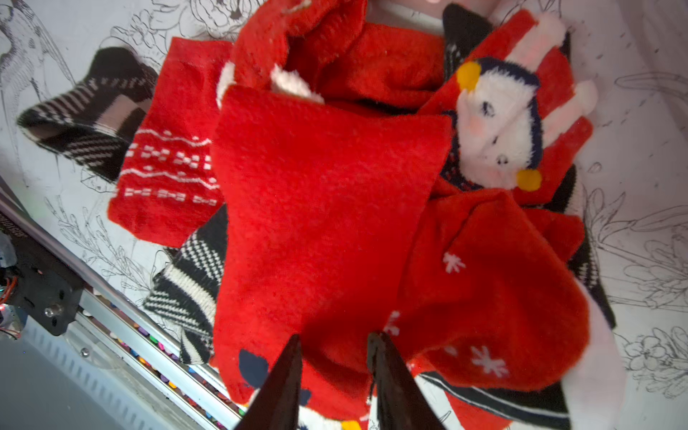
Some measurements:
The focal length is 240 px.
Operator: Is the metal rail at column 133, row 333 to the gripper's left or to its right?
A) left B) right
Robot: A
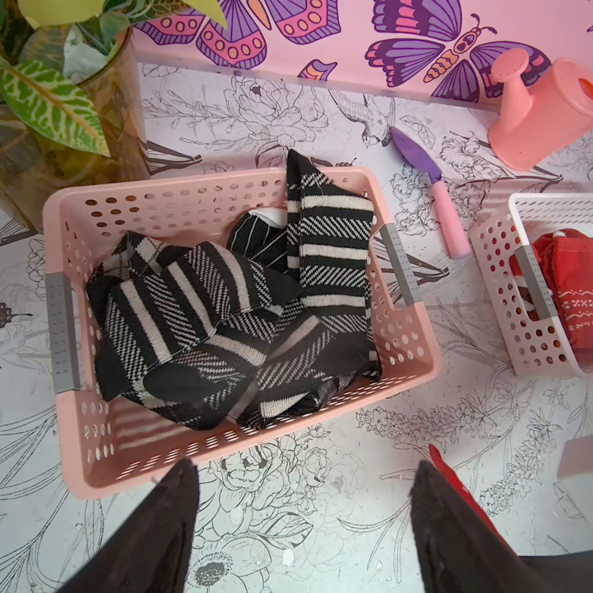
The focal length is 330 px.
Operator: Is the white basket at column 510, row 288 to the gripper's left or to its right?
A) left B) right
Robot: B
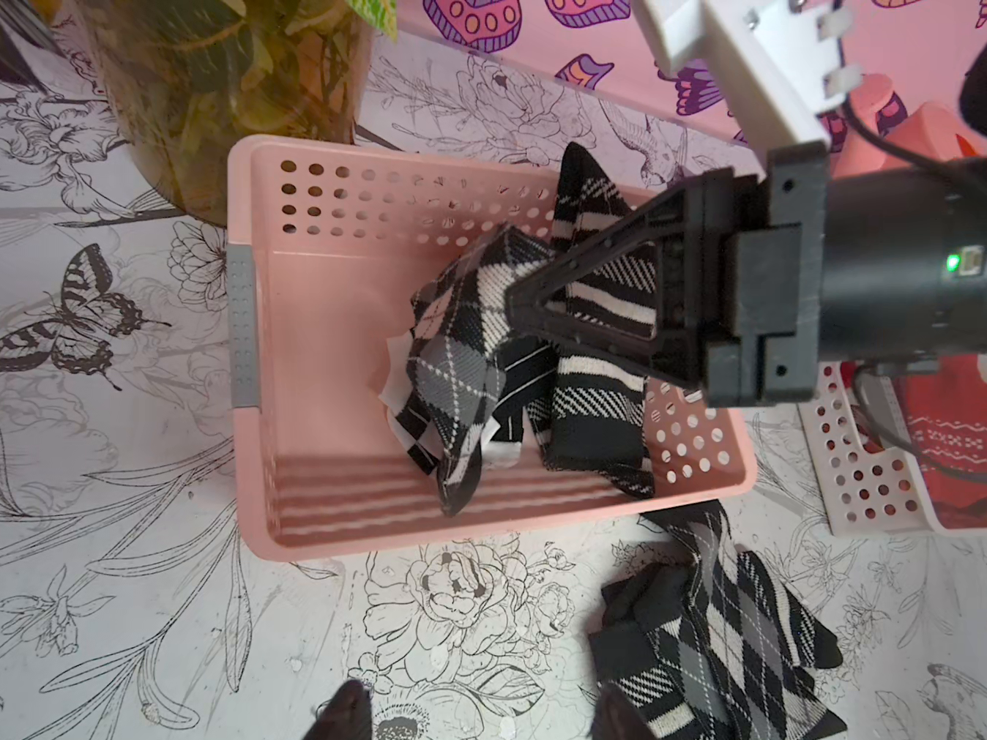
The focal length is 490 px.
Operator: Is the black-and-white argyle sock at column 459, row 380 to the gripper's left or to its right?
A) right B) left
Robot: B
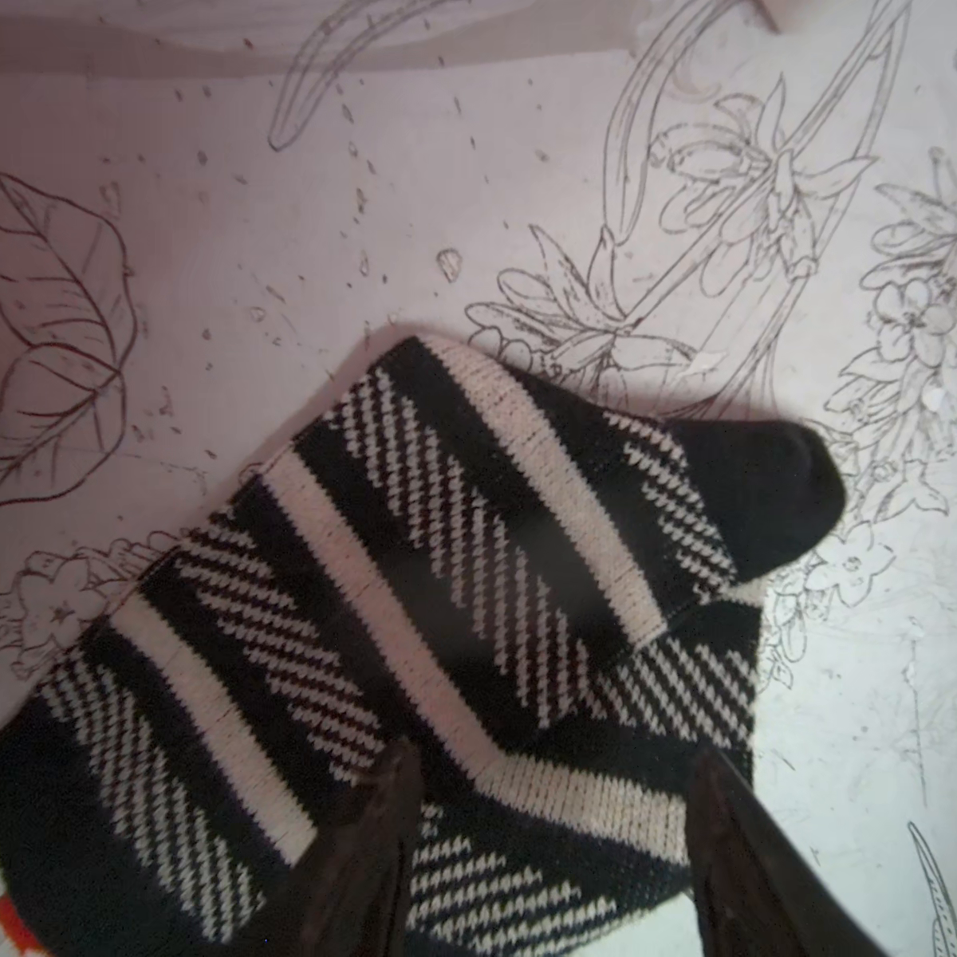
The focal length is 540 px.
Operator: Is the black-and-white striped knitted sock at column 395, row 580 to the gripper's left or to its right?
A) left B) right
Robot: A
